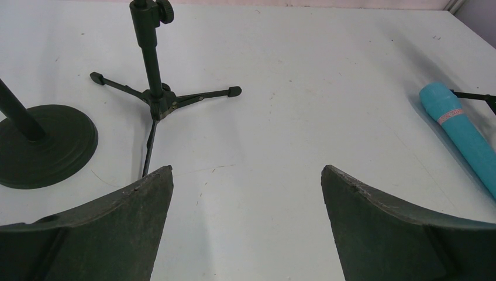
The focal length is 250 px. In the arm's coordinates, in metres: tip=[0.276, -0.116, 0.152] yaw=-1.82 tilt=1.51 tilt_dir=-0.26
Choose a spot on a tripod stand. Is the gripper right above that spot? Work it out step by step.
Tripod stand: pixel (150, 12)
Where the gripper would land: (228, 241)
Gap right in the image ≈ -0.088 m
Gap up in the image ≈ 0.151 m
Image right, in the arm's axes = (cos(yaw), sin(yaw)) = (cos(-1.82), sin(-1.82)) = (-0.247, -0.969)
Image up, in the arm's axes = (-sin(yaw), cos(yaw)) = (0.969, -0.247)
Move = gap right * image right + gap up * image up = -0.088 * (-0.247, -0.969) + 0.151 * (0.969, -0.247) = (0.168, 0.048) m
New position = tip + move = (0.276, -0.116) + (0.168, 0.048) = (0.444, -0.068) m
Length of the move = sqrt(0.168^2 + 0.048^2) = 0.175 m
Lined up (within 0.02 m)? 0.175 >= 0.02, so no
